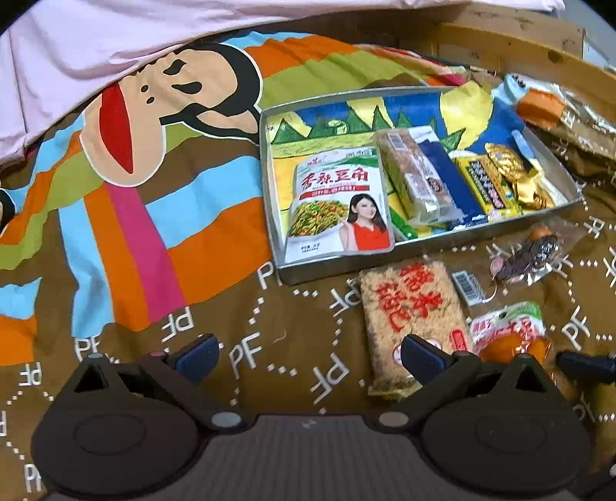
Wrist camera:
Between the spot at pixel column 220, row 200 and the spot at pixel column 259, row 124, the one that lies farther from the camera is the spot at pixel column 259, row 124.
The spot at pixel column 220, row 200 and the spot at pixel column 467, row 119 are 371 mm apart.
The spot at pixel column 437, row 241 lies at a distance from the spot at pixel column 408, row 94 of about 273 mm.
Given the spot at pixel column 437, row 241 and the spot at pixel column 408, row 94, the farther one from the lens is the spot at pixel column 408, row 94.
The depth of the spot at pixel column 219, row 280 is 252 mm.
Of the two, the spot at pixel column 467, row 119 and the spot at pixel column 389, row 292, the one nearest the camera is the spot at pixel column 389, row 292.
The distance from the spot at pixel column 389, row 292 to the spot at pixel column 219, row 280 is 149 mm.
